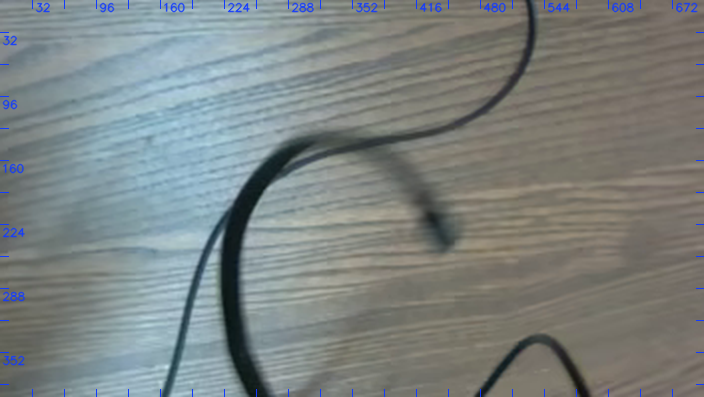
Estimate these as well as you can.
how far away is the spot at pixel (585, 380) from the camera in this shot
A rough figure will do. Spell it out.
fifty-three centimetres
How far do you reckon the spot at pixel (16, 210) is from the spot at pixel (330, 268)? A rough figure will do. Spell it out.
twenty centimetres
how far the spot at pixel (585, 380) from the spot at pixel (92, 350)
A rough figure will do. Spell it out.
thirty-seven centimetres
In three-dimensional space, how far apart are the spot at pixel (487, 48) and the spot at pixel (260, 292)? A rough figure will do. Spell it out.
twenty-four centimetres
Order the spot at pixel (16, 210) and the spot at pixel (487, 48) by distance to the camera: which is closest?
the spot at pixel (16, 210)
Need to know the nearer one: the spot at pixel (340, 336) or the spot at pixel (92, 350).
the spot at pixel (92, 350)
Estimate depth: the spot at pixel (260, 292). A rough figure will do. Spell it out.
forty-two centimetres
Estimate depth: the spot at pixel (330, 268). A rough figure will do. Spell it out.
forty-four centimetres
